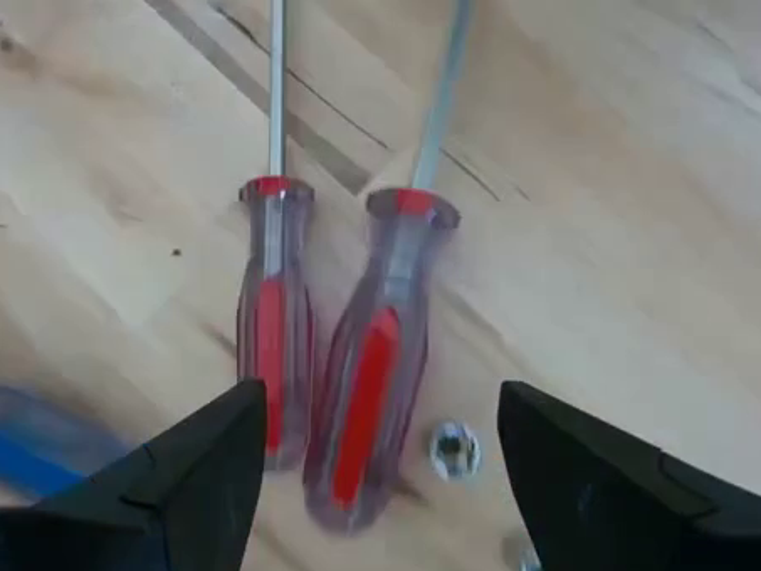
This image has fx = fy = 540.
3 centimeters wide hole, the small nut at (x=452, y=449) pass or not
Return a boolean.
true
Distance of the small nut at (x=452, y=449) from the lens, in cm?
16.6 centimeters
